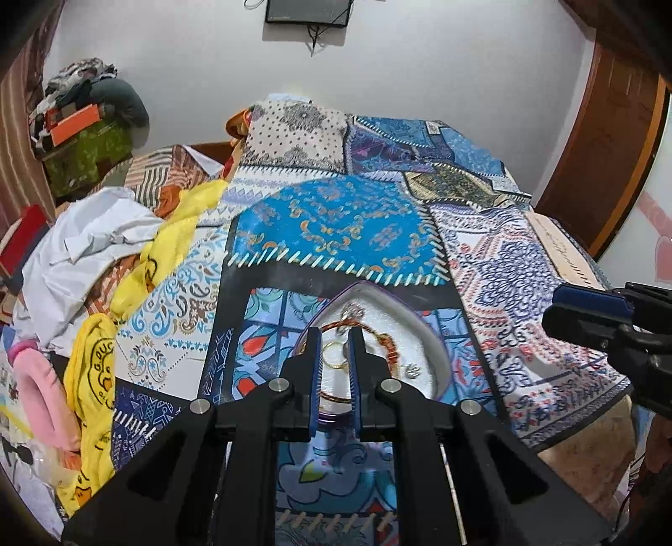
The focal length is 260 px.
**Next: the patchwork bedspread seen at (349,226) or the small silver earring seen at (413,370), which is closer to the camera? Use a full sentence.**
Weighing the patchwork bedspread seen at (349,226) against the small silver earring seen at (413,370) for camera distance, the nearer is the small silver earring.

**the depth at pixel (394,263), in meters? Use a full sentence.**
The distance between the lens and pixel (394,263) is 0.257 meters.

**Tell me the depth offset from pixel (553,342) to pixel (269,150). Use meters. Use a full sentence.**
How much farther pixel (269,150) is than pixel (553,342) from the camera: 0.327 meters.

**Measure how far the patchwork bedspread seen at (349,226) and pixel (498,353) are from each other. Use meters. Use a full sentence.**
Measured in 3D, the distance from the patchwork bedspread seen at (349,226) to pixel (498,353) is 0.196 meters.

